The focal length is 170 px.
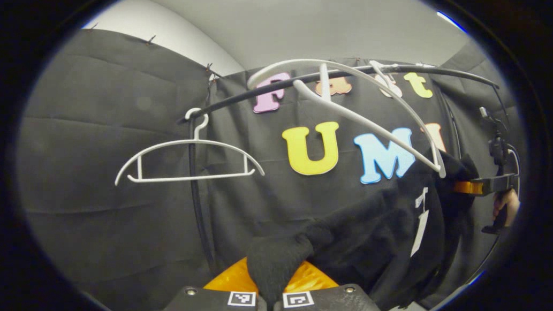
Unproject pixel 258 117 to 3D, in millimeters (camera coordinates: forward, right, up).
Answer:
(1141, -123, 296)

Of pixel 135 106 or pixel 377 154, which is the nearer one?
pixel 135 106

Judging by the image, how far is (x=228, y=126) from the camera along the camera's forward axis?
3.826 ft

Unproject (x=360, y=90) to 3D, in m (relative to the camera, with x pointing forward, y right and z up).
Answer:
(0.987, 0.571, 0.502)

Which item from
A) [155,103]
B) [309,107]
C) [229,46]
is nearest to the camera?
[155,103]

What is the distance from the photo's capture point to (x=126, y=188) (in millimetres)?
547

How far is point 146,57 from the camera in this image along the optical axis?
68.4 centimetres

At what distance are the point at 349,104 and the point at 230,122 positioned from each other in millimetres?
824

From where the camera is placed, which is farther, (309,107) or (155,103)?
(309,107)

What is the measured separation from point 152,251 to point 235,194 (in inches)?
25.89

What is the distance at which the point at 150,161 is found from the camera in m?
0.701

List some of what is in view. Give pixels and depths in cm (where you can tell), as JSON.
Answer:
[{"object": "white hanger", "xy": [355, 113]}, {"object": "black rail", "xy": [456, 73]}, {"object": "black knitted garment", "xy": [371, 236]}, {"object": "black upright post", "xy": [197, 210], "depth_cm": 39.7}]

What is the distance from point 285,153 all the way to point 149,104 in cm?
88.8

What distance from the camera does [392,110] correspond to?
0.901 m

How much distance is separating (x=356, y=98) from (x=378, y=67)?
34.20 inches

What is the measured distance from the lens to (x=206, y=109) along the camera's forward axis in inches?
15.74

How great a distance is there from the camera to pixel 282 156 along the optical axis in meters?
1.050

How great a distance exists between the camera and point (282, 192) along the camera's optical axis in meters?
0.994
